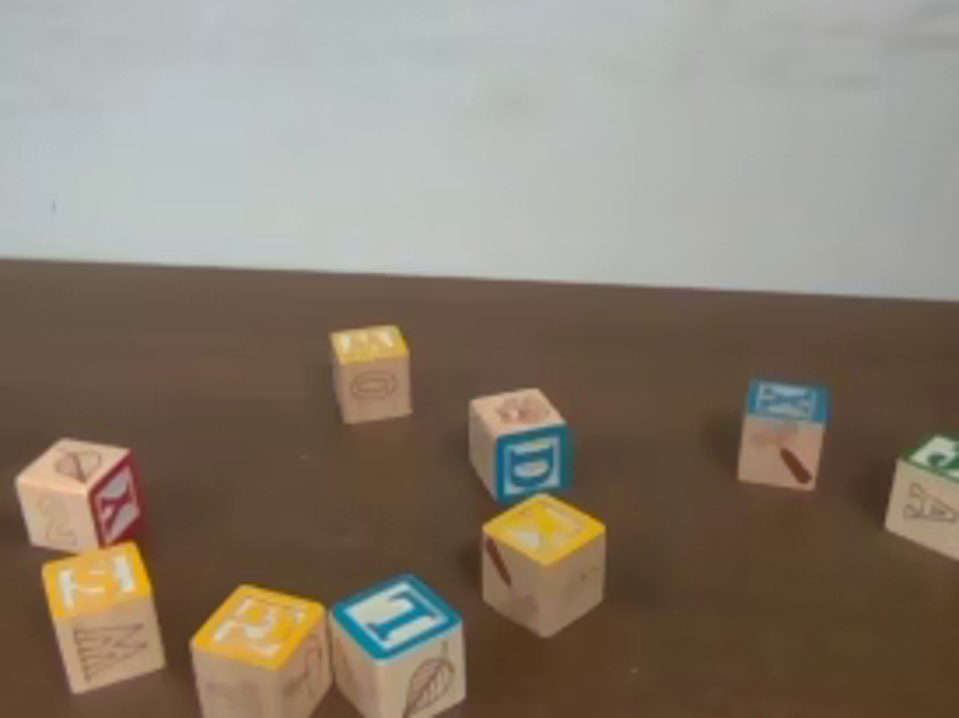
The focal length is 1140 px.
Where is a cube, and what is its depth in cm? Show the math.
Location: (393, 628)
Edges: (367, 589), (432, 717)
Size in the image = sqrt((432 - 367)^2 + (717 - 589)^2) = 144 px
Real size: about 4.3 cm
Depth = focal length * real size / size in the image = 1140 * 4.3 / 144 = 34.0 cm
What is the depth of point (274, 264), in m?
0.66
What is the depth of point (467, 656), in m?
0.37
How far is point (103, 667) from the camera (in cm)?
35.6
